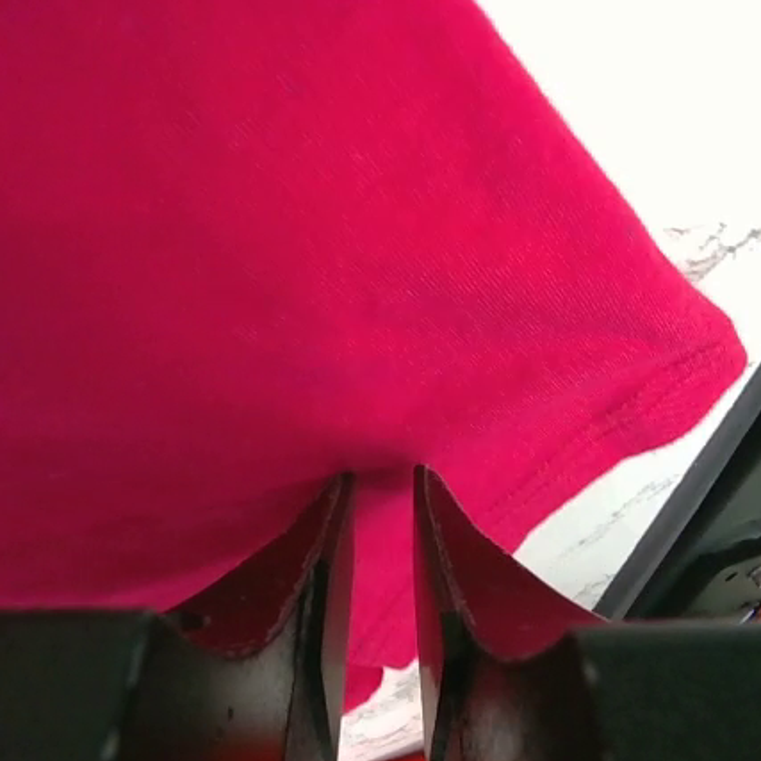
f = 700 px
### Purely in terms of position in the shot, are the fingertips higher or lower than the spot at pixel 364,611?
higher

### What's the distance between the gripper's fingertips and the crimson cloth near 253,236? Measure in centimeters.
6.4

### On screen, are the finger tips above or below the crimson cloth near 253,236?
below

